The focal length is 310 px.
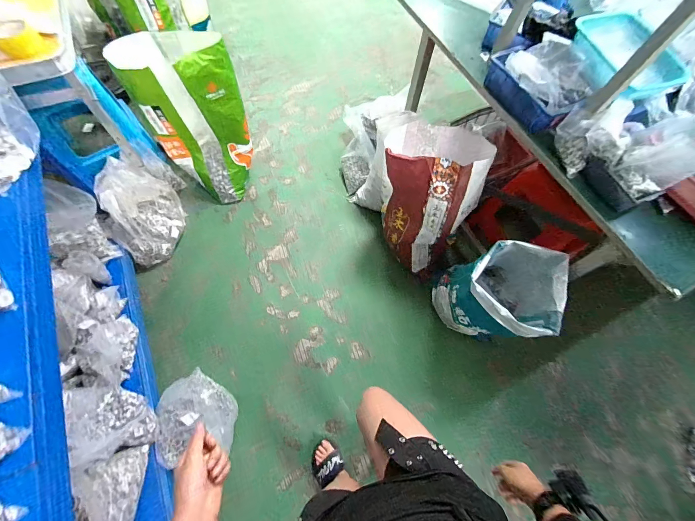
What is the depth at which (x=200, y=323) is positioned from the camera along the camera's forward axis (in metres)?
1.233

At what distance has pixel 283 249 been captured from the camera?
1353mm

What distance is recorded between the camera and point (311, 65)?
6.386 feet

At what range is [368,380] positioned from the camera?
1.186m

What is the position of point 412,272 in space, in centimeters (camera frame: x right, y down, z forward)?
(27.6, 5.0, 131.9)

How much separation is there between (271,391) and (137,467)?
42.5 centimetres

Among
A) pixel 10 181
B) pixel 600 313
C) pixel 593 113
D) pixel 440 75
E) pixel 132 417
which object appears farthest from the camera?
pixel 440 75

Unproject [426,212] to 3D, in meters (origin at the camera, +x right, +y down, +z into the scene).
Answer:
(0.274, -0.168, 1.080)

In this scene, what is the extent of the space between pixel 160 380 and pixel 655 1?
2039mm

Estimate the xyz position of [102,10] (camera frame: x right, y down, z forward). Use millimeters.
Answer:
(-1102, -1125, 1403)

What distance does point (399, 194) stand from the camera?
3.632 feet

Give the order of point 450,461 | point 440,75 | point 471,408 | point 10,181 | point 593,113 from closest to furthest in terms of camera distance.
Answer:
point 450,461 < point 593,113 < point 10,181 < point 471,408 < point 440,75

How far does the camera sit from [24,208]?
777 millimetres

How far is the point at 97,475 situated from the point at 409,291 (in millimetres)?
1155

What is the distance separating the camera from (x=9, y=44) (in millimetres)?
801

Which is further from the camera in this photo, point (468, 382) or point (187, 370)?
point (468, 382)

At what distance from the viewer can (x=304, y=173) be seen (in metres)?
1.511

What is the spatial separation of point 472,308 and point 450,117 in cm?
117.5

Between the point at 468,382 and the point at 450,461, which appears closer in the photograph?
the point at 450,461

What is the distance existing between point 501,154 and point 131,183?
1541 millimetres

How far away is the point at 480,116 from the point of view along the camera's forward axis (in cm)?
139.6

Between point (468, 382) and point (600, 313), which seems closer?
point (468, 382)

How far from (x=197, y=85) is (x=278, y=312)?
850 millimetres
